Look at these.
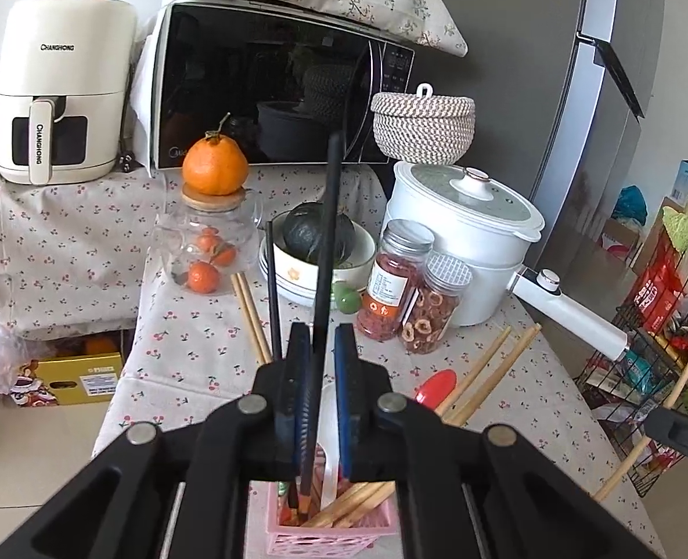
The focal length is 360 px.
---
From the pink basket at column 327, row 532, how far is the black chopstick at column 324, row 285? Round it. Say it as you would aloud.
fifteen centimetres

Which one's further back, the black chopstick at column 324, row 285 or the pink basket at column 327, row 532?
the pink basket

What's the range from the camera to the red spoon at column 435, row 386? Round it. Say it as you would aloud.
twenty-one centimetres

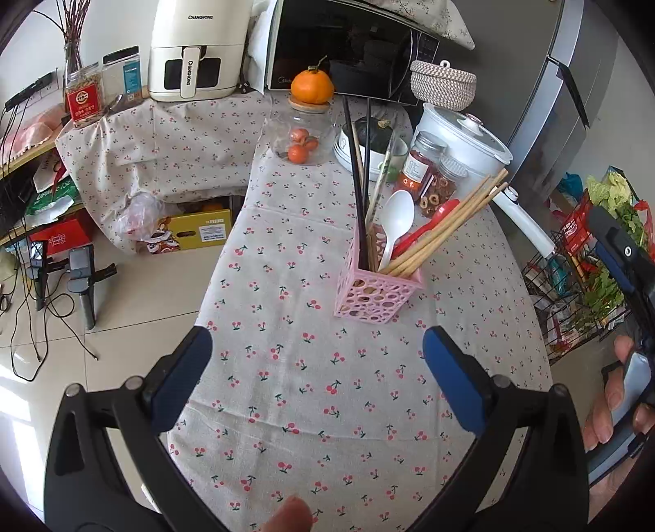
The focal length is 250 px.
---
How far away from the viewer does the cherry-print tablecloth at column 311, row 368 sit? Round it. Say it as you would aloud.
twenty-six centimetres

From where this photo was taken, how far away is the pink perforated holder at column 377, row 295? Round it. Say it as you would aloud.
twenty-six centimetres

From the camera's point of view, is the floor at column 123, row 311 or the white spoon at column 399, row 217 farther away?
the floor

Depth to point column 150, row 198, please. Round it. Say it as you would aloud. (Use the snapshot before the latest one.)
forty-nine centimetres

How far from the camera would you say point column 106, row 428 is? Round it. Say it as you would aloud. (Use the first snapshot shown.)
twenty-six centimetres

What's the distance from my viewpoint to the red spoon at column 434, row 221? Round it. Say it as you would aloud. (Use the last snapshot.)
twenty-six centimetres

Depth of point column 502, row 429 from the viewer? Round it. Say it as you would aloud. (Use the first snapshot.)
seven centimetres

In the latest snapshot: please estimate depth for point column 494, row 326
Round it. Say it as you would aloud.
thirty-three centimetres

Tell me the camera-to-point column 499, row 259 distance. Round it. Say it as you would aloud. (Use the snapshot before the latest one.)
forty-two centimetres

